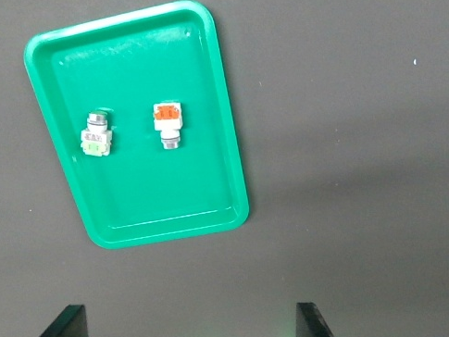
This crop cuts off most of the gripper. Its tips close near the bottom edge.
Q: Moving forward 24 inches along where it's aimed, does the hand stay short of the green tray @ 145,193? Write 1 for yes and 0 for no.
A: 0
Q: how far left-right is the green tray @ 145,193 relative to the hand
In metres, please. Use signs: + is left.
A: +0.103
